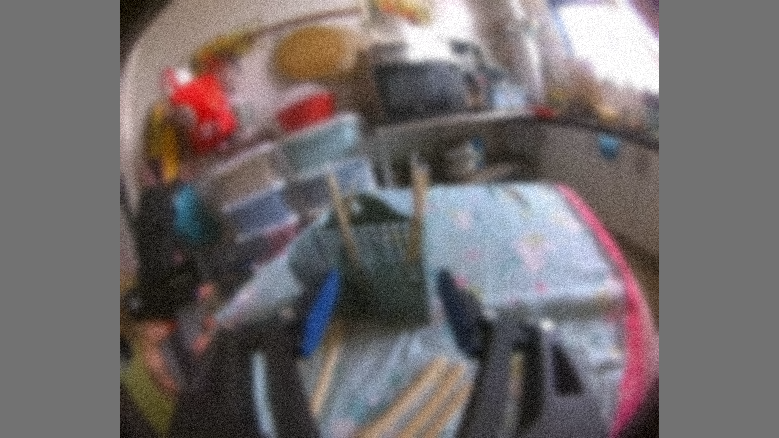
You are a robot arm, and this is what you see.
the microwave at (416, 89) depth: 754 millimeters
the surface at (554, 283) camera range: 223 millimeters
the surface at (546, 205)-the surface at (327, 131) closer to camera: The surface at (546, 205)
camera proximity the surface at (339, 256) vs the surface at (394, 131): The surface at (339, 256)
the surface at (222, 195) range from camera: 684 millimeters
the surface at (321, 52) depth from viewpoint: 785 millimeters
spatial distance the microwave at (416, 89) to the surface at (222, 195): 958 millimeters
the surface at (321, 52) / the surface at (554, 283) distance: 1290 millimeters
